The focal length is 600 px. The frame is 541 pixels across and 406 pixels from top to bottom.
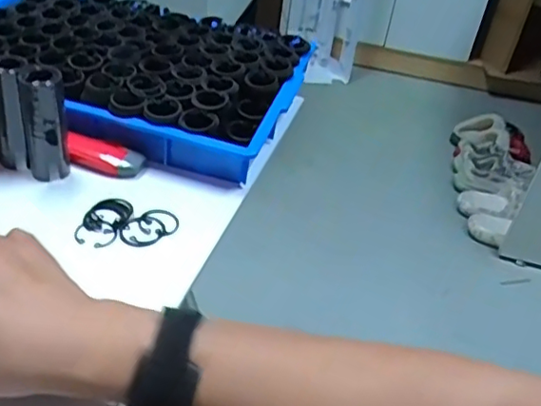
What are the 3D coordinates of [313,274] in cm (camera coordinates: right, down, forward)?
(11.7, 19.6, 165.8)

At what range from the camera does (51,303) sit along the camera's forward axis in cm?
33.7

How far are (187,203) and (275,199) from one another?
3.706ft

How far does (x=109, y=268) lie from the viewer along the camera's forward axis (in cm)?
49.3

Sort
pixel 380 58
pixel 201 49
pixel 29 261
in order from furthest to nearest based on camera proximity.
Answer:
1. pixel 380 58
2. pixel 201 49
3. pixel 29 261

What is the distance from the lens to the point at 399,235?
1.693m

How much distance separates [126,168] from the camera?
579 mm

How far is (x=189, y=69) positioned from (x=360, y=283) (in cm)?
111.5

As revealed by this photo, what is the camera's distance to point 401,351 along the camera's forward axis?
34.7cm

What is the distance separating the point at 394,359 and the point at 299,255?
1.296 m

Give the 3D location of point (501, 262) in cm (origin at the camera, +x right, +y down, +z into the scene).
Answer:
(61.6, 16.0, 163.9)

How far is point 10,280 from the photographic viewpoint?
0.336 metres

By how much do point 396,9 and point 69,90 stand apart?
1.924 meters

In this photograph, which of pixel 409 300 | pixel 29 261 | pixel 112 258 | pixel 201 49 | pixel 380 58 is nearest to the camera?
pixel 29 261

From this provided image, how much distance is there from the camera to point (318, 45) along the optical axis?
2.341 metres

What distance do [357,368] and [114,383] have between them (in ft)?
0.437

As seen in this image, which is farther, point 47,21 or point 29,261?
point 47,21

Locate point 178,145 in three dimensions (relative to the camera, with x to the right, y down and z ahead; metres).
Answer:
(-0.088, -0.054, 0.574)

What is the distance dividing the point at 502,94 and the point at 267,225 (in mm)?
1265

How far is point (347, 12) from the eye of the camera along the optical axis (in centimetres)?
229.0

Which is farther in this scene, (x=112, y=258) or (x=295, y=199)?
(x=295, y=199)

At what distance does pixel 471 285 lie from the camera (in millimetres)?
1613

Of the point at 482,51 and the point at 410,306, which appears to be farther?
the point at 482,51
